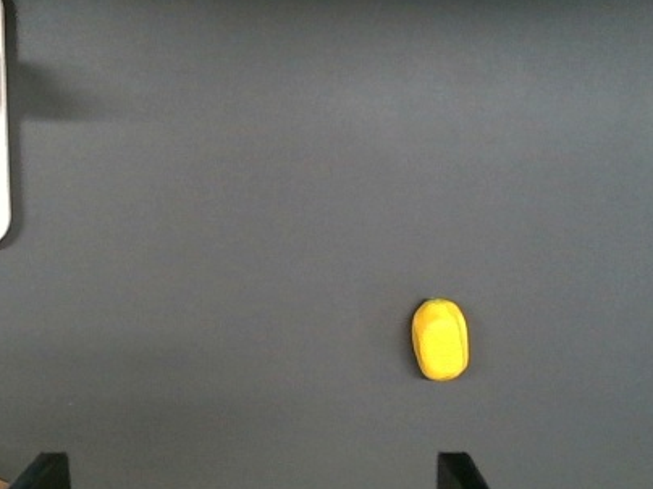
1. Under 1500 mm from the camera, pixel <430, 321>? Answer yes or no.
yes
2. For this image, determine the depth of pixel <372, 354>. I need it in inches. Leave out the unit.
24.9
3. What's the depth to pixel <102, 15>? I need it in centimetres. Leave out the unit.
58.1
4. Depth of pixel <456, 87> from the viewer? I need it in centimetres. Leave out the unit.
60.2
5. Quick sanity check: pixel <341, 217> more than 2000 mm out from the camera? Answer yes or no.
no
